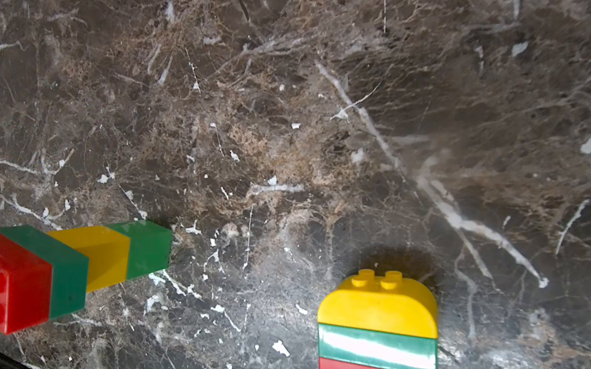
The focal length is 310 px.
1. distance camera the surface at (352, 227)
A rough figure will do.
20cm
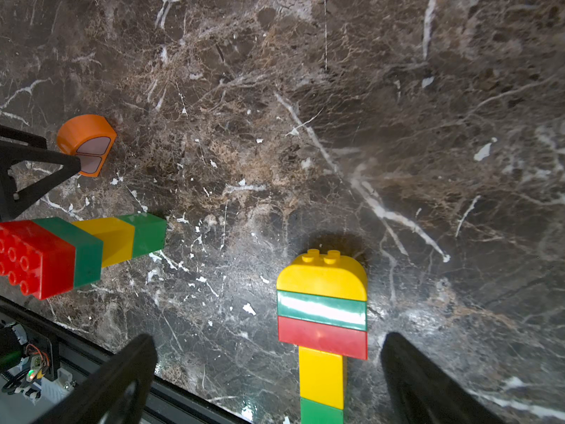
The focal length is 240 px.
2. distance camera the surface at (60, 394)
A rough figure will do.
36cm
